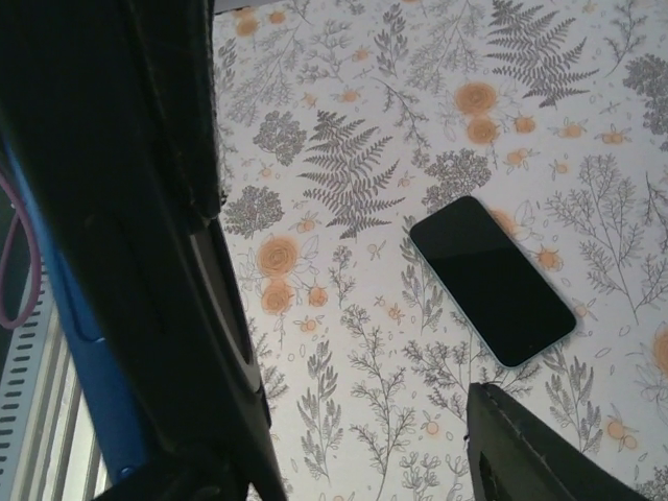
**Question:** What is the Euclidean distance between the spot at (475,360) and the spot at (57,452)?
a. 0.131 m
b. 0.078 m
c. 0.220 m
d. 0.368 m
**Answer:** d. 0.368 m

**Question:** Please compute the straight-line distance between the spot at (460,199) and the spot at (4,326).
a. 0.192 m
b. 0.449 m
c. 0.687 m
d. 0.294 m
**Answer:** b. 0.449 m

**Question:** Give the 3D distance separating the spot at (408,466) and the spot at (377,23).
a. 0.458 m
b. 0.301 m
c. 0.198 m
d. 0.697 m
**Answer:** a. 0.458 m

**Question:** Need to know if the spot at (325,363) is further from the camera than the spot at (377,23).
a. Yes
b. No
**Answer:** b. No

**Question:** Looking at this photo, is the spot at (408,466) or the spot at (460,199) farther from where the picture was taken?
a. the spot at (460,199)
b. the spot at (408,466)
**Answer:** a. the spot at (460,199)

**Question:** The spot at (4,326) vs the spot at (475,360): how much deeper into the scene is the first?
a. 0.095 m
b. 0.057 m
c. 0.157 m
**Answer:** a. 0.095 m

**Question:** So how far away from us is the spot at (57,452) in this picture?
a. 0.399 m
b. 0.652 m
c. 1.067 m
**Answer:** a. 0.399 m

